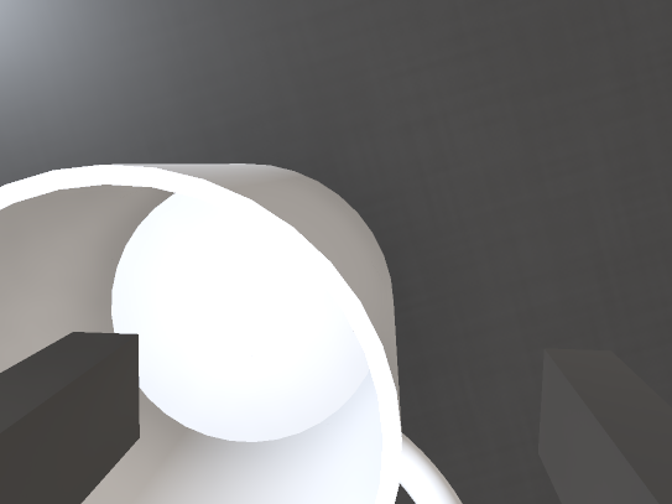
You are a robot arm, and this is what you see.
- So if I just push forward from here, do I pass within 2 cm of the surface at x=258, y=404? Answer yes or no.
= No.
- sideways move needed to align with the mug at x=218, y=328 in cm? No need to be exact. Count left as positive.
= 4
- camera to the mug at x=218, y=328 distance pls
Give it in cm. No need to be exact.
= 17
